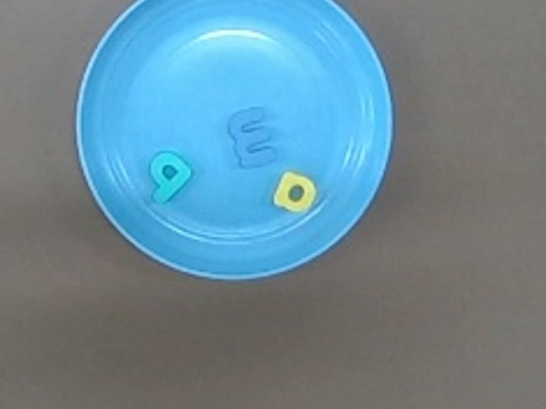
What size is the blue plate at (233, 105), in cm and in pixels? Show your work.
Physical size ~ 19.5 cm
Edge pixels: (124, 234), (345, 13)
Size in pixels = sqrt((345 - 124)**2 + (234 - 13)**2) = 313 px
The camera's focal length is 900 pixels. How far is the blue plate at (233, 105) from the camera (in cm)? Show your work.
Depth = focal length * physical size / size in pixels = 900 * 19.5 / 313 = 56.1 cm
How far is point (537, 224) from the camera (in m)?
0.599
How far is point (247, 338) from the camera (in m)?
0.606
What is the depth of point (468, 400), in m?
0.615
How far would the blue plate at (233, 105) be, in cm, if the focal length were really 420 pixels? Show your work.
Depth = focal length * physical size / size in pixels = 420 * 19.5 / 313 = 26.2 cm
